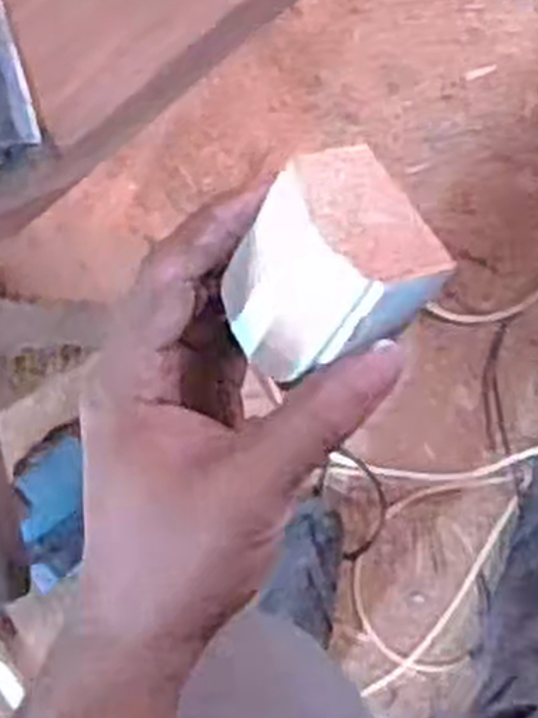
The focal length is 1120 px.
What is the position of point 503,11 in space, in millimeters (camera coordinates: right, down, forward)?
(298, -441, 1396)

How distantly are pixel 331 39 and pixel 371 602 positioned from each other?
2.289 ft

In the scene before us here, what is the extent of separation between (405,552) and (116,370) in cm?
107.3

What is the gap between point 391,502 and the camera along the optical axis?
1373 mm

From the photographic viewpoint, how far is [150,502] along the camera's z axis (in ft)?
1.175

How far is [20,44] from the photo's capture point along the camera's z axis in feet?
1.735

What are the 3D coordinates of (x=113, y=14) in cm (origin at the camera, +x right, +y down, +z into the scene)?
(-7.4, -16.5, 52.3)

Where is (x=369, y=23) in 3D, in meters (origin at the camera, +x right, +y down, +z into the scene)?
(0.127, -0.425, 1.388)

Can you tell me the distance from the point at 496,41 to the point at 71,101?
0.997m

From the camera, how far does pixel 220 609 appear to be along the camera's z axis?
0.365 metres

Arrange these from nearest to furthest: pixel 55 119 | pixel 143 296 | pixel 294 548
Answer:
pixel 143 296
pixel 55 119
pixel 294 548

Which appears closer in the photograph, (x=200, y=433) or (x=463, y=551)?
(x=200, y=433)

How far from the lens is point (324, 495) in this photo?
54.14 inches

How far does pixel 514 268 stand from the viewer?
1.402 meters

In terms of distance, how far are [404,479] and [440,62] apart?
528 millimetres

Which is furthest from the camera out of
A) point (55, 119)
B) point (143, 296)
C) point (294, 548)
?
point (294, 548)

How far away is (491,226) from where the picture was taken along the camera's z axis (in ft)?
4.622

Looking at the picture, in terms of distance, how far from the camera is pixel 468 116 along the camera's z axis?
1412 millimetres

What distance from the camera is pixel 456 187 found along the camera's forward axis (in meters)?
1.413

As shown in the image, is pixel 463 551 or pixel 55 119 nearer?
pixel 55 119

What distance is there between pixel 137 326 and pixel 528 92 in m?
1.161

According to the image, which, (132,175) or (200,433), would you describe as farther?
(132,175)

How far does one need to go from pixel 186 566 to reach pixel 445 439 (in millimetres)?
1064
